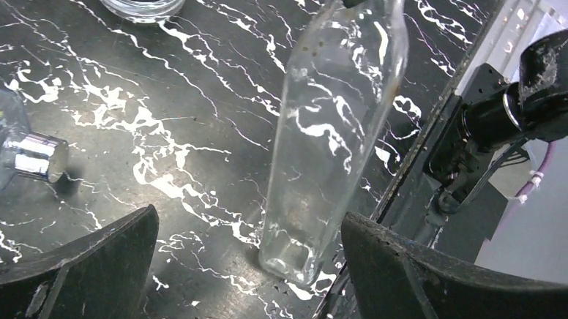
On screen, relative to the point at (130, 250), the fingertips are higher.
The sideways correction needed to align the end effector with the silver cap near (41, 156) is 145 millimeters left.
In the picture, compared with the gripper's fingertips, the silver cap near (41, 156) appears higher.
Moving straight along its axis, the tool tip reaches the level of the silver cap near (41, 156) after 70 millimeters.
